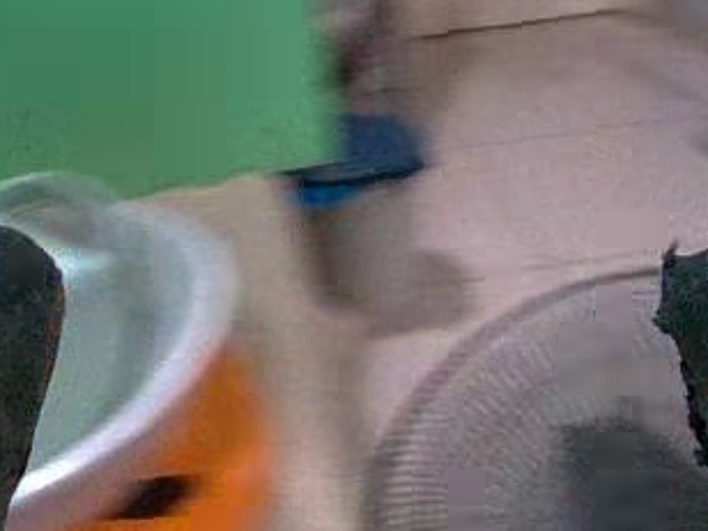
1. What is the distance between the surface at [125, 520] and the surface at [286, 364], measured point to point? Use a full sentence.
The estimated distance from the surface at [286, 364] to the surface at [125, 520] is 3.4 inches.
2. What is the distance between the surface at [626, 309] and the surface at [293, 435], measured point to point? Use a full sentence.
The estimated distance from the surface at [293, 435] to the surface at [626, 309] is 15.2 inches.
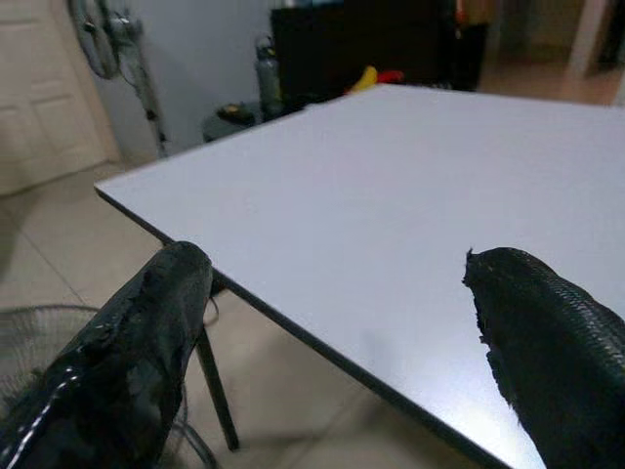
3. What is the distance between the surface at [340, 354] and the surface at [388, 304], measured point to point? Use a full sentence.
The estimated distance from the surface at [388, 304] to the surface at [340, 354] is 2.4 inches.
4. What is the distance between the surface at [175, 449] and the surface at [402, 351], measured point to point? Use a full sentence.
The estimated distance from the surface at [402, 351] to the surface at [175, 449] is 30.9 inches.
